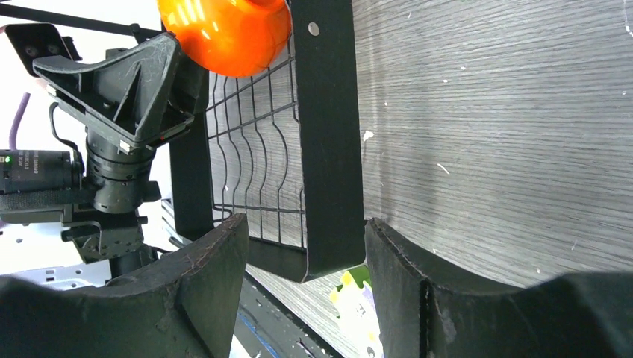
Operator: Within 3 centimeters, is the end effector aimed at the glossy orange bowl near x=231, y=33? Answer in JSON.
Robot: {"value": false}
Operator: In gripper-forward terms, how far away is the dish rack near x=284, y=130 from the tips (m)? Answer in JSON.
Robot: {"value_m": 0.167}
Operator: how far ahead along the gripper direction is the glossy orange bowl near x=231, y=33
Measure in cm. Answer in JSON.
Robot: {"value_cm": 14.6}
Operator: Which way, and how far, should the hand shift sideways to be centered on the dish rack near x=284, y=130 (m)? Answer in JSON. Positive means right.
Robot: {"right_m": -0.024}
